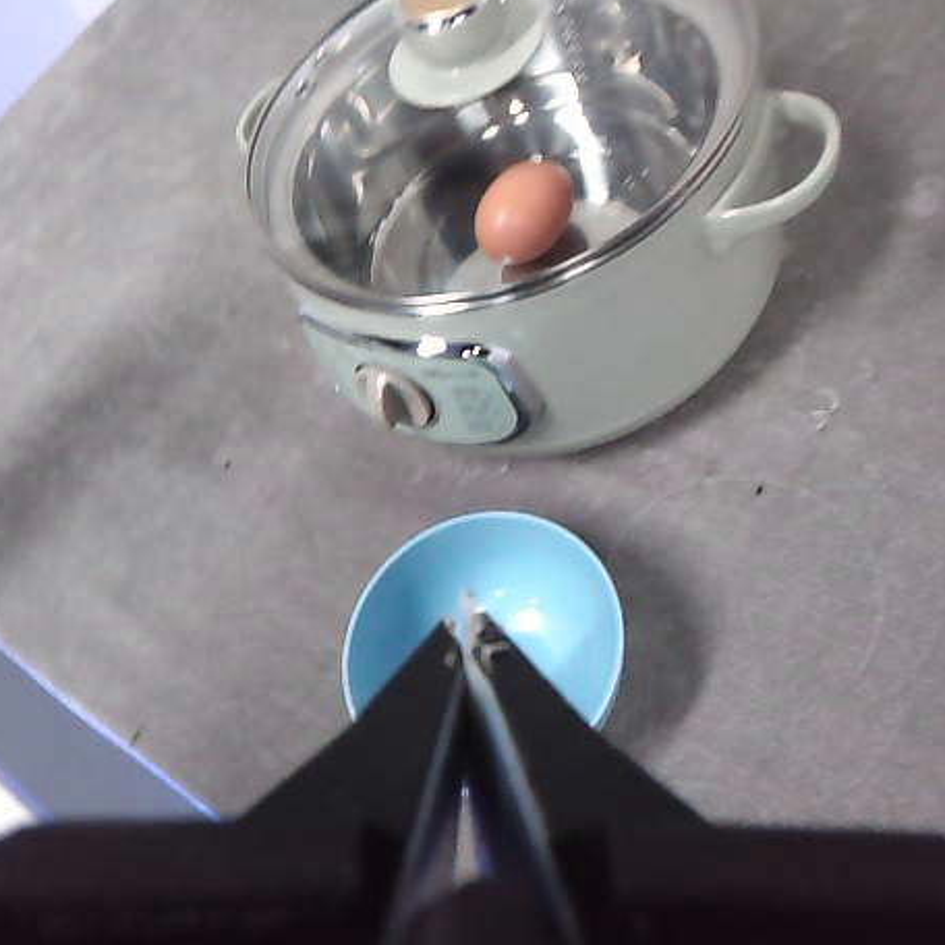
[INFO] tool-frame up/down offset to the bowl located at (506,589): down 13.9 cm
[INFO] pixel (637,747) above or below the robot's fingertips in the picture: below
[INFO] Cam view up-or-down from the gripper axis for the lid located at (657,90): up
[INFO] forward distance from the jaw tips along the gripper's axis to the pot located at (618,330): 26.4 cm
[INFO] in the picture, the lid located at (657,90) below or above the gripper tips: above
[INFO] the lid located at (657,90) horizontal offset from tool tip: right 9.8 cm
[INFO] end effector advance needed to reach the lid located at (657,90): 39.8 cm
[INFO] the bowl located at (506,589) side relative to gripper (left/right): right
